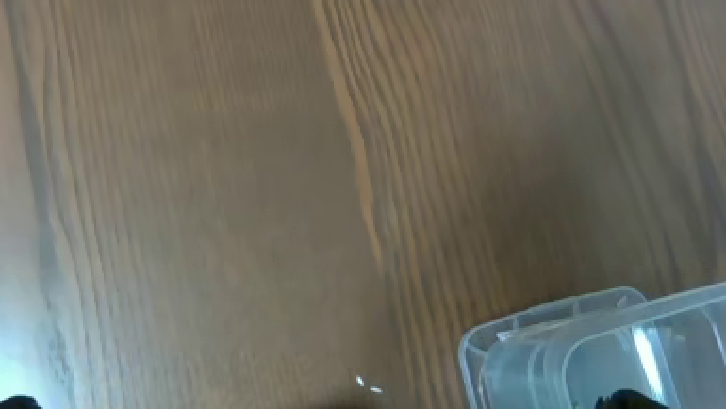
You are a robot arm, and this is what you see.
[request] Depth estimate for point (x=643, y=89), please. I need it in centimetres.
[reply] 47.6 centimetres or so.
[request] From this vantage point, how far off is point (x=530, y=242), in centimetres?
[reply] The camera is 42.5 centimetres from point (x=530, y=242).
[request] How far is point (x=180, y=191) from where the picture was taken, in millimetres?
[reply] I'd estimate 369 millimetres.
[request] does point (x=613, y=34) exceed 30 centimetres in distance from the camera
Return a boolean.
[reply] True
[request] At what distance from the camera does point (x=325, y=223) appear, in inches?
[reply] 15.3 inches.
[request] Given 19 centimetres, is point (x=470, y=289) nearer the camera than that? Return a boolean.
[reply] False
